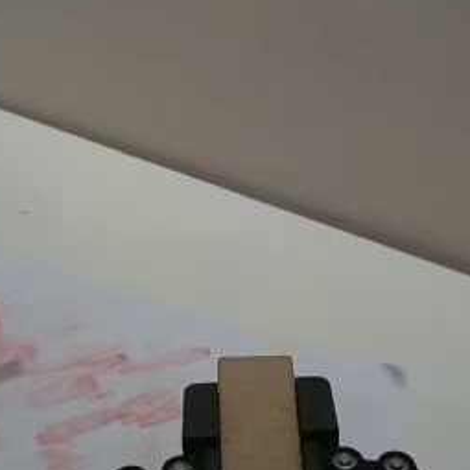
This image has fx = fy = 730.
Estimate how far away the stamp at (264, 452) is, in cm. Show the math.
Physical span ~ 1.6 cm
Endpoints: (222, 455), (301, 451)
Span in pixels = sqrt((301 - 222)**2 + (455 - 451)**2) = 79 px
Depth = focal length * physical span / span in pixels = 730 * 1.6 / 79 = 14.8 cm
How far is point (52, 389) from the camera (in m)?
0.315
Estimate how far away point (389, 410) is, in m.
0.317
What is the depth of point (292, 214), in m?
0.433
